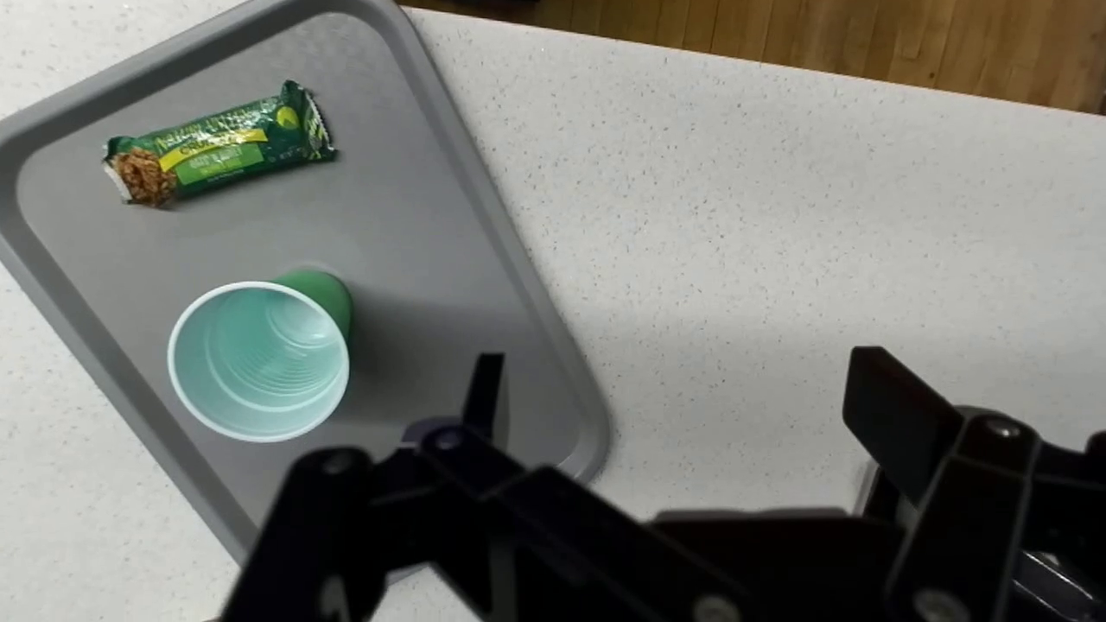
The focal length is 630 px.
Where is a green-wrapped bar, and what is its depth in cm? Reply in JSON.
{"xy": [220, 147], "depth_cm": 40.0}
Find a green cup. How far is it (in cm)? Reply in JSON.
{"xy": [260, 363], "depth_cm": 39.7}
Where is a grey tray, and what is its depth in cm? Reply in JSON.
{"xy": [406, 225], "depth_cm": 45.0}
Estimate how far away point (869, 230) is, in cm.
50.6
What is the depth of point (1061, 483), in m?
0.111
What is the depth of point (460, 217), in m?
0.454
